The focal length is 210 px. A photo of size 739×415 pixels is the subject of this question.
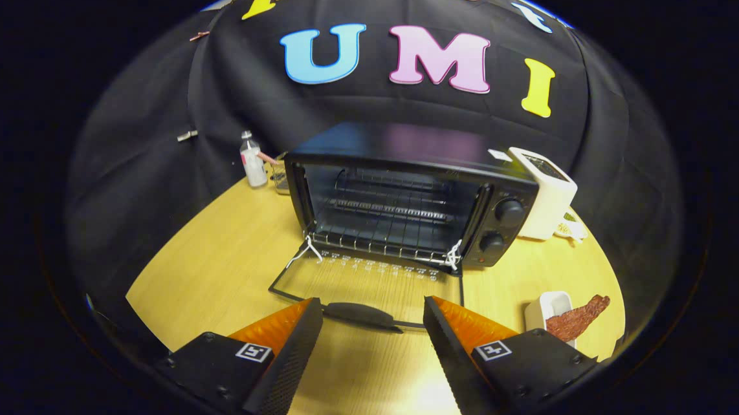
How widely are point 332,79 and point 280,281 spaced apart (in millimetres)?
731

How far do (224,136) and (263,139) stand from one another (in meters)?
0.202

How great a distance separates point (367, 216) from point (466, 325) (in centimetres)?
32.2

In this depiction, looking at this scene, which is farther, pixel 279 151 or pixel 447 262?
pixel 279 151

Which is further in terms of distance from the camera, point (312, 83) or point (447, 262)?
point (312, 83)

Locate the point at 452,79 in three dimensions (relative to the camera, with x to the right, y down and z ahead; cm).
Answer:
(27.9, -50.9, 56.1)

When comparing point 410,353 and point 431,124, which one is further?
point 431,124

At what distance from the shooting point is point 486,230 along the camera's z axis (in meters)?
0.258

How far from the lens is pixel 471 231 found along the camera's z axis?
0.881 feet

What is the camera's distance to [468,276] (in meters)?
0.299

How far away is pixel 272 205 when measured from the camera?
19.63 inches

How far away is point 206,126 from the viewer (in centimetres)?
66.6

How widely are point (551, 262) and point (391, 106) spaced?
70.7cm

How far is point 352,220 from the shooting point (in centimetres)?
39.2

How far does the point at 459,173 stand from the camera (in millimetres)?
220

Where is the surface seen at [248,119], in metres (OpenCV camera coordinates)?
(-0.498, -0.423, 0.698)

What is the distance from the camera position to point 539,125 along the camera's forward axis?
578mm

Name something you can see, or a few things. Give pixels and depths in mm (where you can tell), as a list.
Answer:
- wooden table [223,266]: 330 mm
- wire rack [385,234]
- black toaster oven [404,189]: 444 mm
- small white dish [547,310]
- small clear bottle [252,161]
- white appliance [543,192]: 304 mm
